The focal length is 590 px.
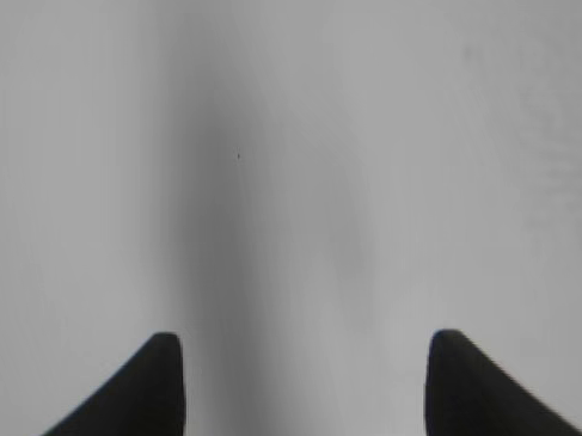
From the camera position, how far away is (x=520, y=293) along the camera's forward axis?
0.39 m

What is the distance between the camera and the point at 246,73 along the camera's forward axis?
0.41 m

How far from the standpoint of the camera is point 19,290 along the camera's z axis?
0.42 metres

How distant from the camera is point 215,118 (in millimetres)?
415

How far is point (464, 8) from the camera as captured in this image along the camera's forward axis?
1.327 ft

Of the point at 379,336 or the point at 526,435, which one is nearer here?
the point at 526,435

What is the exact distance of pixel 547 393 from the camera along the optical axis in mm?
381

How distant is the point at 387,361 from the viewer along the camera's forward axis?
15.42 inches

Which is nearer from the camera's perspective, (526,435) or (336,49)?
(526,435)

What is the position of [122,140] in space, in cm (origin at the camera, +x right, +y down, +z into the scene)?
(-12.1, -5.6, 42.0)

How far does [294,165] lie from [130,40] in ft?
0.50

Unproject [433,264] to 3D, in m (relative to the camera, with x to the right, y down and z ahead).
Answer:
(0.095, 0.031, 0.394)

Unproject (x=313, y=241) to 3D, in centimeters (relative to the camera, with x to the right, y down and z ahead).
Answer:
(1.6, 1.6, 40.2)

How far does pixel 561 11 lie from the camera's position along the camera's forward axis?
39.8 centimetres

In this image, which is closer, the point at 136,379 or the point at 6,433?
the point at 136,379

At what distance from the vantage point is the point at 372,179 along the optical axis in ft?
1.32

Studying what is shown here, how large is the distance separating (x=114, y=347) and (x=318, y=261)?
15.3 centimetres

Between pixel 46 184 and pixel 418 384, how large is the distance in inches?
11.54

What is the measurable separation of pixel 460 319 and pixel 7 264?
0.32 meters

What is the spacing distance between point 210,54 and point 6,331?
0.796 ft

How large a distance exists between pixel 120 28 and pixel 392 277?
0.26 metres
